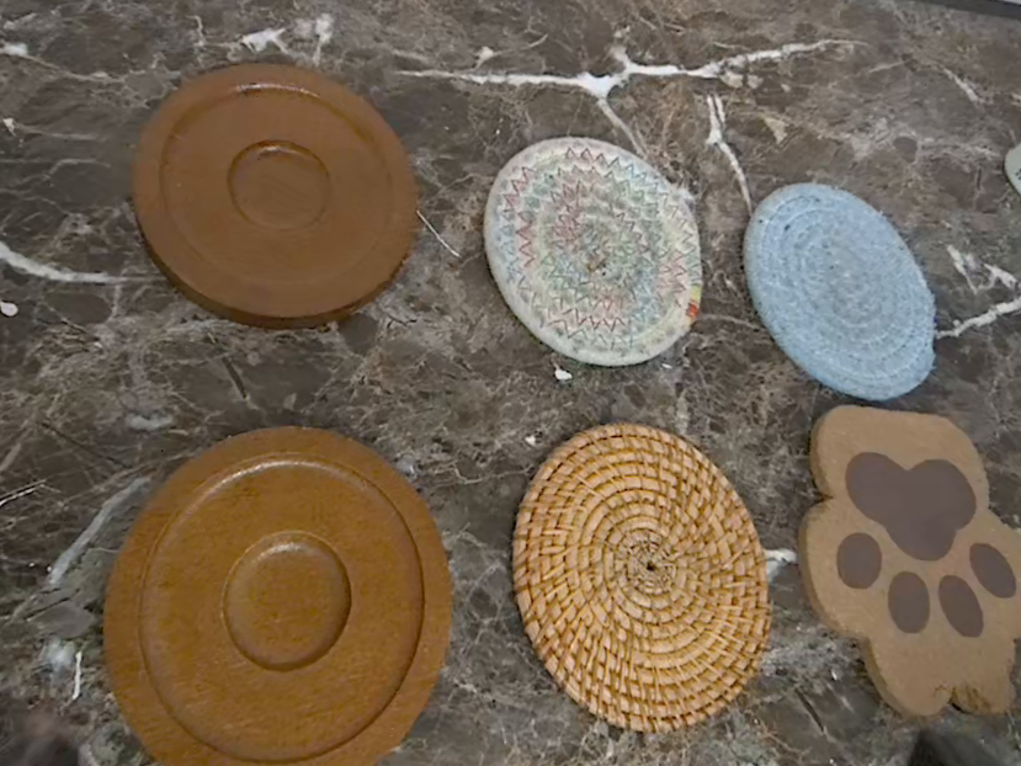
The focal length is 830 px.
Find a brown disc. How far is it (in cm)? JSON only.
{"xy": [274, 190], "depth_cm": 33.2}
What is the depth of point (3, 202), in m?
0.30
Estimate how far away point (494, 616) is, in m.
0.30
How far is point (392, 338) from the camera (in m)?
0.33
